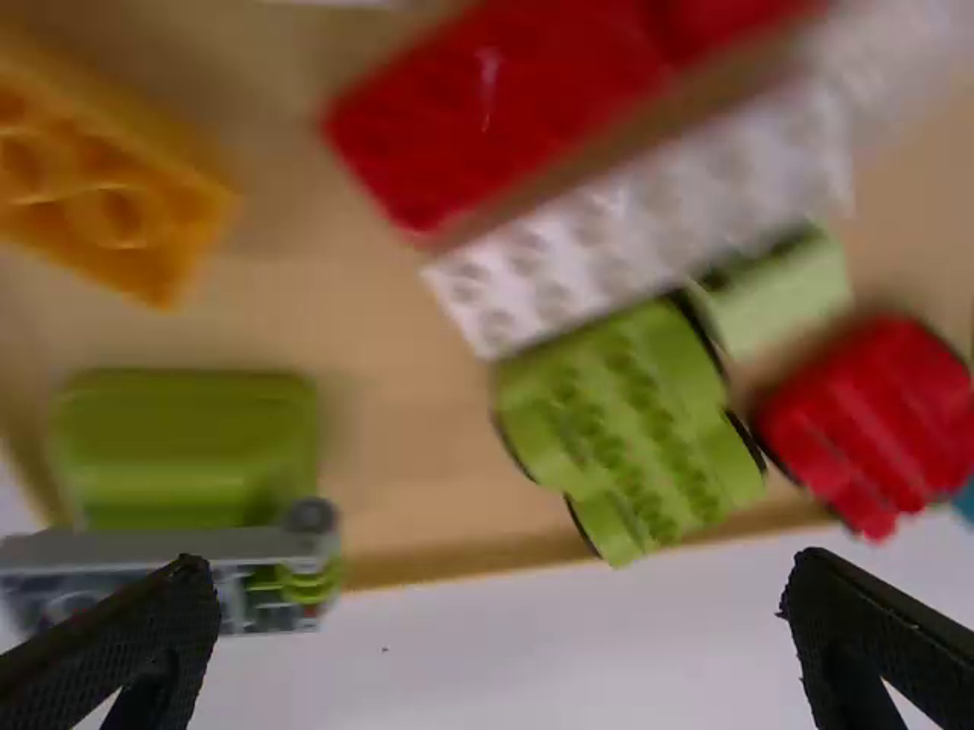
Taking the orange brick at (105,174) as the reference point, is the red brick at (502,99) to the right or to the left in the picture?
Right.
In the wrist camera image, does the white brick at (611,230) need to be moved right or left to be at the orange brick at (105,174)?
Left.
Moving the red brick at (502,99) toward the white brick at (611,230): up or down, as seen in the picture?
Down.
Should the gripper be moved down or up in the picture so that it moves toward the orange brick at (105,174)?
Up.
